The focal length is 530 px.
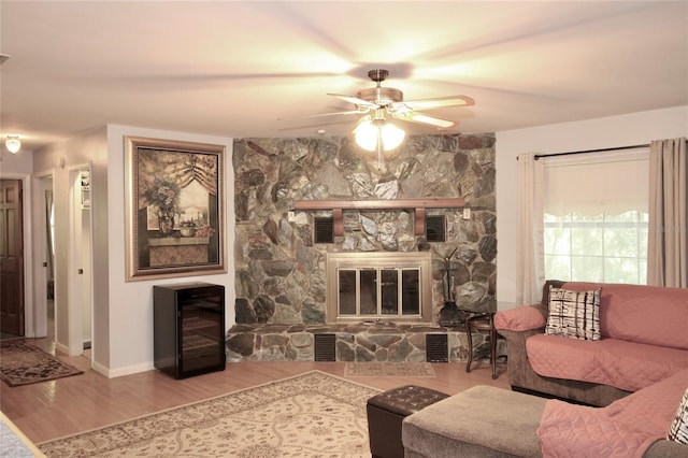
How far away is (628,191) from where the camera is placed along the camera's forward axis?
15.9 feet

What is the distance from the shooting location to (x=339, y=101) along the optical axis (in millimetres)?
4141

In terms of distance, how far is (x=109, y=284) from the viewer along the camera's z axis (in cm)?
503

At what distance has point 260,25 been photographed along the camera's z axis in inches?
100

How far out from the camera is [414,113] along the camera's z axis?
10.9 feet

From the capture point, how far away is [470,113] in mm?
4688

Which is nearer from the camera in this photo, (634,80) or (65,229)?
(634,80)

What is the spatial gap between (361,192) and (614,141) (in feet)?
8.30

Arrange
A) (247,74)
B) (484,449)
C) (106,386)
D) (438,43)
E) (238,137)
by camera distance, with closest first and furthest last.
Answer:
(484,449) < (438,43) < (247,74) < (106,386) < (238,137)

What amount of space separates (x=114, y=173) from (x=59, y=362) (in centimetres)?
220

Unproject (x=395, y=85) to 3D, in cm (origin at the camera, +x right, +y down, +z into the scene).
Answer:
(35, -100, 370)

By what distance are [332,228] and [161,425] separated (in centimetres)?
277

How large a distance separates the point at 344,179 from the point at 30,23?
3.73 meters

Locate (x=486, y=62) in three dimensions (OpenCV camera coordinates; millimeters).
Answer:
(857, -999, 3199)

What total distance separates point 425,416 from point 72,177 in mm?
4959

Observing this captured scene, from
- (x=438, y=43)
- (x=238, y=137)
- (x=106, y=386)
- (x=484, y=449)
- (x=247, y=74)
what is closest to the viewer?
(x=484, y=449)

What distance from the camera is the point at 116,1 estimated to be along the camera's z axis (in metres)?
2.26

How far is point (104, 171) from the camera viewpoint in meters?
5.07

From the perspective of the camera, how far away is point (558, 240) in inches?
211

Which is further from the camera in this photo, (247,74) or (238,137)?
(238,137)

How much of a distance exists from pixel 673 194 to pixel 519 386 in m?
2.05

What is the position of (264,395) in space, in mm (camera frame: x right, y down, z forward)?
(-664, 1395, 4469)

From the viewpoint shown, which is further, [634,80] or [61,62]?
[634,80]
